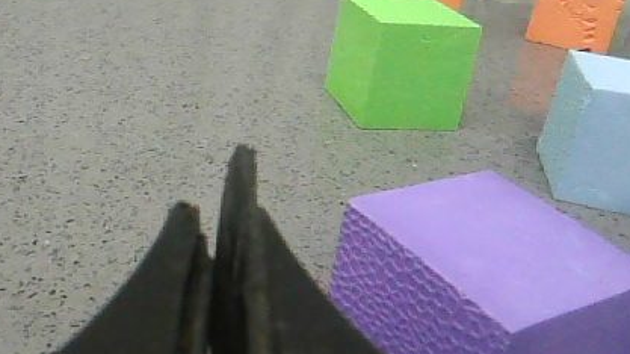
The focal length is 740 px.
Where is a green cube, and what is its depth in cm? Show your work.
Pixel: (404, 49)
Edges: (331, 51), (472, 76)
Size in the image = √((472 − 331)² + (76 − 51)²) = 143 px
Actual size ≈ 8.2 cm
Depth = focal length × actual size ÷ size in the image = 740 × 8.2 ÷ 143 = 42.4 cm
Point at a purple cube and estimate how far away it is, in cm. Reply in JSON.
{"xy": [505, 304], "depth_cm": 17.4}
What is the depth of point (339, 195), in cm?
33.5
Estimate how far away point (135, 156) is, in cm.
34.6
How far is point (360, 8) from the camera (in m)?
0.413
